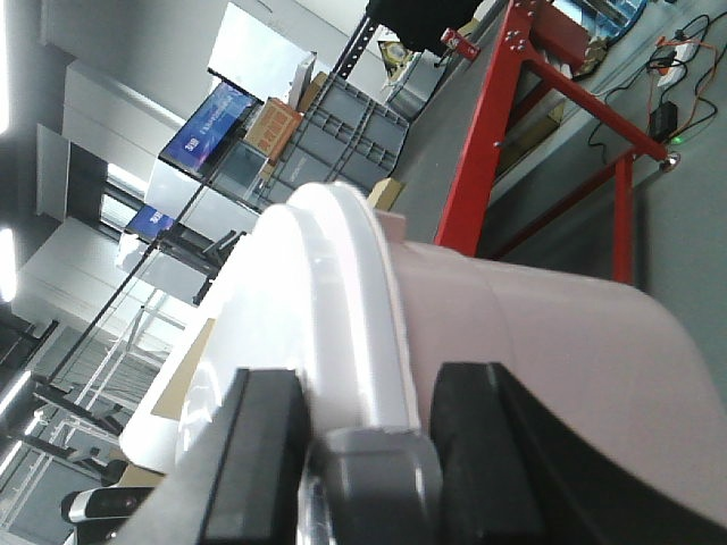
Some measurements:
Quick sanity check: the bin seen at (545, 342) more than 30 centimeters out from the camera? no
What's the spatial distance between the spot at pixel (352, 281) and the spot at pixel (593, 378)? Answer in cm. 7.1 centimeters
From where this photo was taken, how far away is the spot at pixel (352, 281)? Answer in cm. 12.4 centimeters
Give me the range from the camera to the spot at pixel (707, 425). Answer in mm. 156 millimeters
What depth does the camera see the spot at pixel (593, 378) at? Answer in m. 0.146 meters
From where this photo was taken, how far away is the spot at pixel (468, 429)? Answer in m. 0.088 meters
